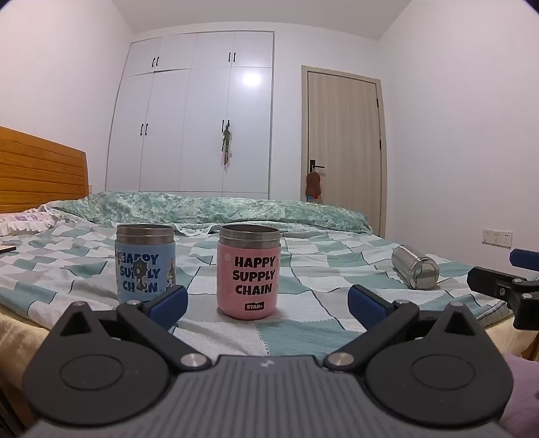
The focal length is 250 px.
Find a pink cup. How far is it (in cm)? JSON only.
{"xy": [248, 271], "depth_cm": 28.0}
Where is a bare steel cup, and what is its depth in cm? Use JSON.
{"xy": [416, 271], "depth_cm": 38.3}
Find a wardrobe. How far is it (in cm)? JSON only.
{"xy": [202, 111], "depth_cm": 220.8}
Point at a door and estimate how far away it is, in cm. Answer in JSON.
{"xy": [344, 142], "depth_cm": 231.0}
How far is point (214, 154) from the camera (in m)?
2.242
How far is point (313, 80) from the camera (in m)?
2.252
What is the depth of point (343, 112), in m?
2.292
